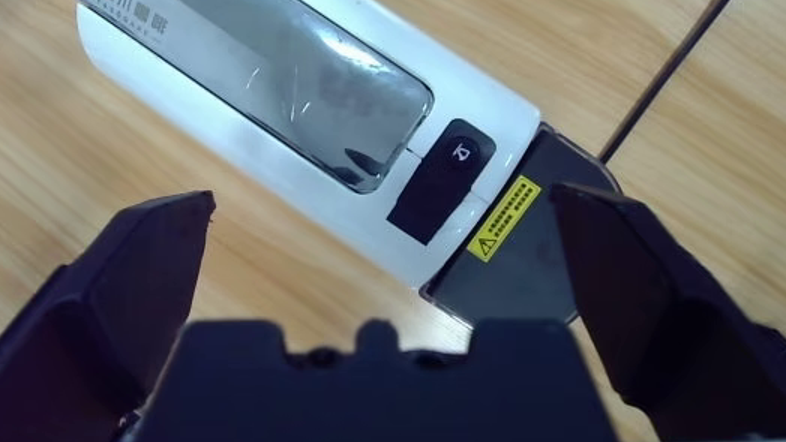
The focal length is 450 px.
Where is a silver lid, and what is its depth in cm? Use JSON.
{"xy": [246, 32], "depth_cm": 17.3}
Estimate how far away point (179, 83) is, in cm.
18.5
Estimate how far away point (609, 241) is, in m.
0.098
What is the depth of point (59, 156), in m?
0.418
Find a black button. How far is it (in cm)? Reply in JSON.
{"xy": [443, 174], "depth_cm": 16.7}
